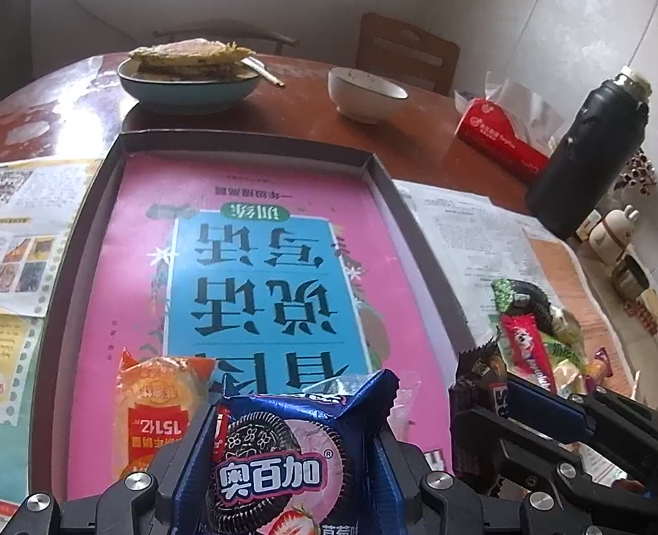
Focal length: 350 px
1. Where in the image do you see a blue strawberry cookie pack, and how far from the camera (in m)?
(287, 469), 0.08 metres
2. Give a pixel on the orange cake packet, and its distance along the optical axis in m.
(157, 405), 0.12 metres
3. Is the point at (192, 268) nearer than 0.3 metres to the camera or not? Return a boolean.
True
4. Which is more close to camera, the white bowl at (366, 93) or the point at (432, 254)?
point at (432, 254)
